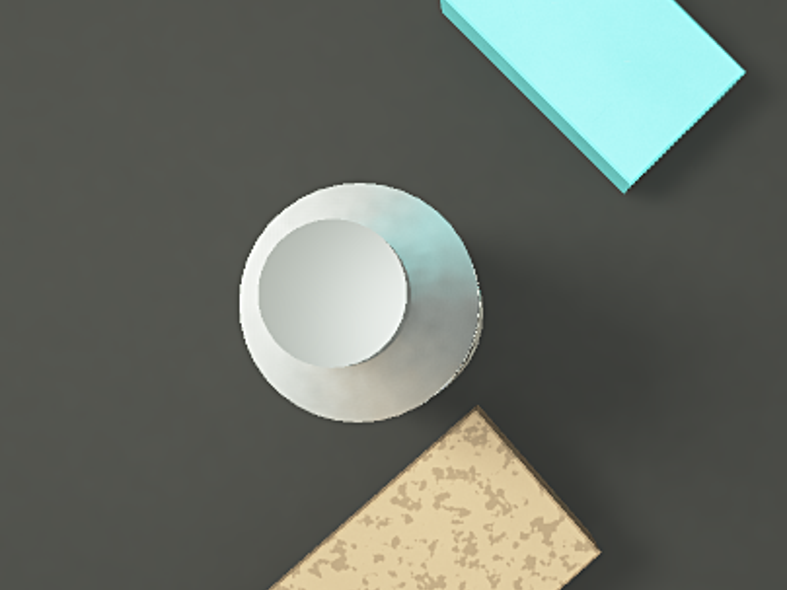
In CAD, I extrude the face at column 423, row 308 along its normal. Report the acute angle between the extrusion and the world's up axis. 63°
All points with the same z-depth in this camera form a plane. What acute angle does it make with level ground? 6°
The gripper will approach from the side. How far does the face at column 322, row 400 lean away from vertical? 27°
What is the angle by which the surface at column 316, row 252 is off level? 0°
